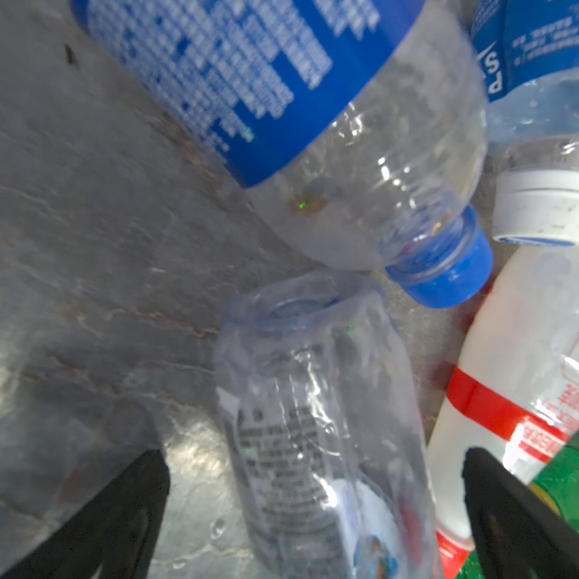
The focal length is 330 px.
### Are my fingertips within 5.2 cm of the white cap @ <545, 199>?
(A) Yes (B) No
(B) No

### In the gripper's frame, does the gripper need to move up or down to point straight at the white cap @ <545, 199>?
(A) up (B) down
(A) up

